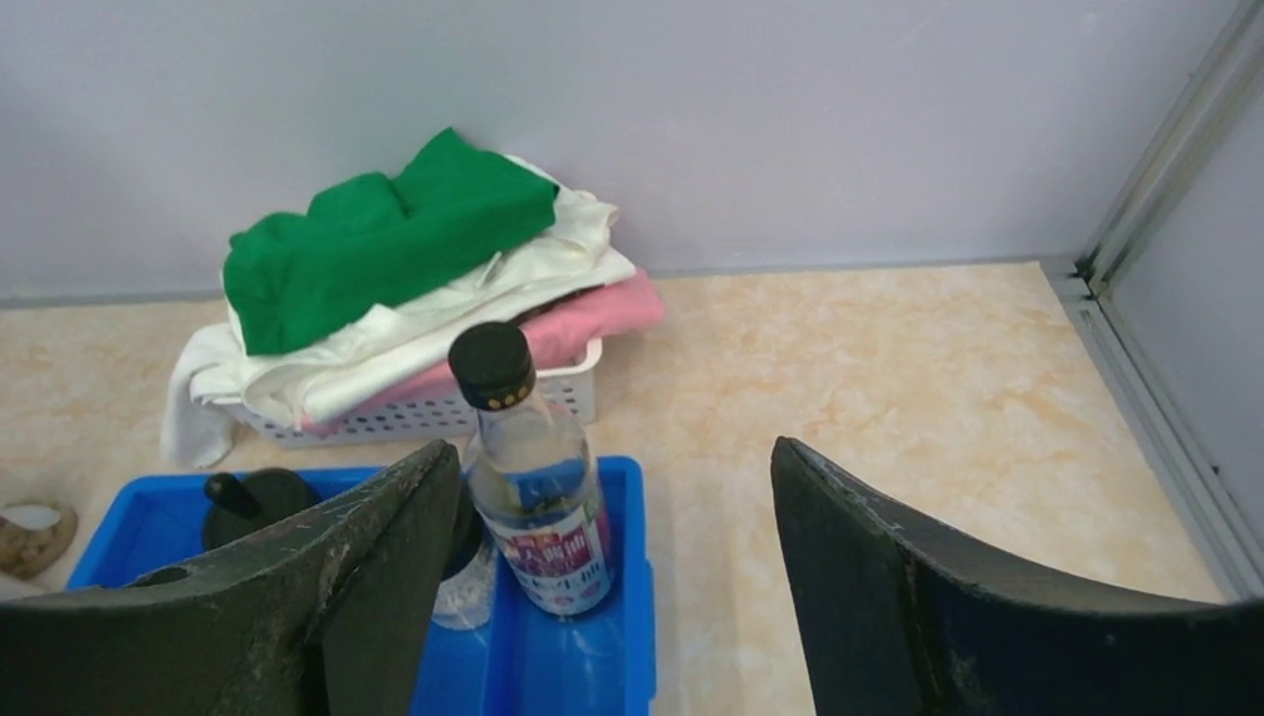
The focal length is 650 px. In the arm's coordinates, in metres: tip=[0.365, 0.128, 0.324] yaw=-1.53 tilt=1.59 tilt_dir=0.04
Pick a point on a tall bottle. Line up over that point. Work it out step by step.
Tall bottle: pixel (534, 478)
Spot straight below the gripper: below the image
Offset right in the image ≈ -0.050 m
Offset up in the image ≈ 0.071 m
Image right, in the arm's axes = (cos(yaw), sin(yaw)) = (cos(-1.53), sin(-1.53)) = (0.041, -0.999)
Image up, in the arm's axes = (-sin(yaw), cos(yaw)) = (0.999, 0.041)
Move = offset right × image right + offset up × image up = -0.050 × (0.041, -0.999) + 0.071 × (0.999, 0.041) = (0.069, 0.053) m
New position = tip + move = (0.365, 0.128) + (0.069, 0.053) = (0.434, 0.181) m
Length of the move = √(0.069² + 0.053²) = 0.087 m
Lined up before moving (within 0.02 m)? 0.087 ≥ 0.02, so no
